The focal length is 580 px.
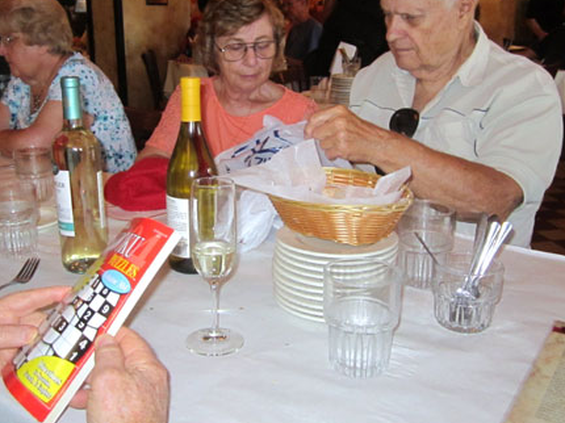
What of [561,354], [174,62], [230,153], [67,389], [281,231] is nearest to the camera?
[67,389]

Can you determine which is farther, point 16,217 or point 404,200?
point 16,217

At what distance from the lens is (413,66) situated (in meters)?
1.87

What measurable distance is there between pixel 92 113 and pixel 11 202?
1119 mm

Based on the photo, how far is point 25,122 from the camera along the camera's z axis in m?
2.70

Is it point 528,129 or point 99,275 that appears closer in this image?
point 99,275

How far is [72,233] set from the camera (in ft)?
4.17

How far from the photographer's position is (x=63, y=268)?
4.30 ft

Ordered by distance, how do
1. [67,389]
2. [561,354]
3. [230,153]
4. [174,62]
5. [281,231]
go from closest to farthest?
[67,389], [561,354], [281,231], [230,153], [174,62]

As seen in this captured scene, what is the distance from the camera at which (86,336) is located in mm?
770

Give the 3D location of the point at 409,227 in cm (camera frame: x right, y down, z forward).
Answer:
(28, 4, 131)

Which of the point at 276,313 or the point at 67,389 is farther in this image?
the point at 276,313

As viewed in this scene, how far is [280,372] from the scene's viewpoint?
3.06ft

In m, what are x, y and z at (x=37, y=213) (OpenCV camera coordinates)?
(-0.62, 0.01, 1.44)

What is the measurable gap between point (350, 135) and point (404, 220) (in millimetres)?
255

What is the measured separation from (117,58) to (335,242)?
6.24 m

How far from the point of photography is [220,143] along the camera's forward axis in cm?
235

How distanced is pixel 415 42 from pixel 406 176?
31.9 inches

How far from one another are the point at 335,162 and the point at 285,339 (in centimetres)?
68

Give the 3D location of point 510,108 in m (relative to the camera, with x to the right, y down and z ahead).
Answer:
(0.65, -0.30, 1.69)

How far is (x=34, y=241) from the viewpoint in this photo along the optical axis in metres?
1.42

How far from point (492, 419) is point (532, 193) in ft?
3.19

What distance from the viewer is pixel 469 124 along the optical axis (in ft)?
5.79
